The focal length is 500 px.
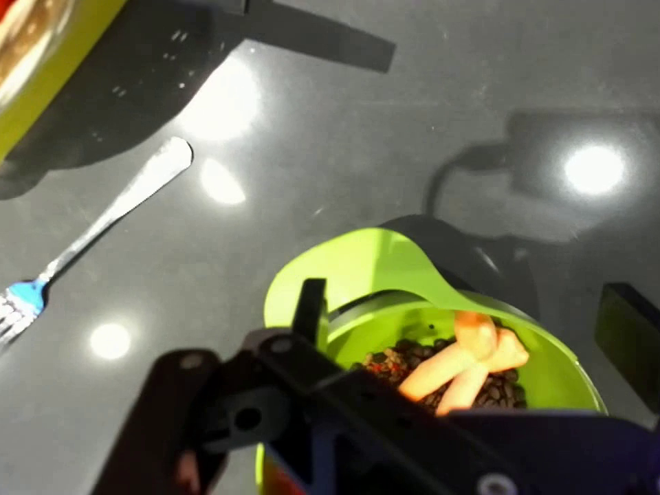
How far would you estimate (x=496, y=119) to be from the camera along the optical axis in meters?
0.30

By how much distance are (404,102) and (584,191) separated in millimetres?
127

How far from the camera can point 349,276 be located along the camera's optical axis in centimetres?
24.3

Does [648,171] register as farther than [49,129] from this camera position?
No

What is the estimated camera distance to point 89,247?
1.122ft

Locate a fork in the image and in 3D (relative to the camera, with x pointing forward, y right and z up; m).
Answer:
[110, 213], at (0.334, -0.138, 0.022)

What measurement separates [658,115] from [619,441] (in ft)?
0.92

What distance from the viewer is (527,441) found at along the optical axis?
0.09 metres

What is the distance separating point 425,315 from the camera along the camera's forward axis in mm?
313

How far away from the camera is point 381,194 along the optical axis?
0.32m

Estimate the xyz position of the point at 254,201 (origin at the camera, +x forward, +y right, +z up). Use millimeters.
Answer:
(325, -47, 29)

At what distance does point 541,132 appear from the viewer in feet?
0.98

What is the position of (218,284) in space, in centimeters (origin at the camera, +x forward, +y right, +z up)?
(34.1, -7.3, -2.5)

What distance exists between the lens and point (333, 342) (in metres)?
0.31

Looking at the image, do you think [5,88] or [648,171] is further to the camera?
[648,171]

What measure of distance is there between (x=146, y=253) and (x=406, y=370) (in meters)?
0.19

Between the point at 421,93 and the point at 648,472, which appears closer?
the point at 648,472

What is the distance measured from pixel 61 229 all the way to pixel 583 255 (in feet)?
1.11
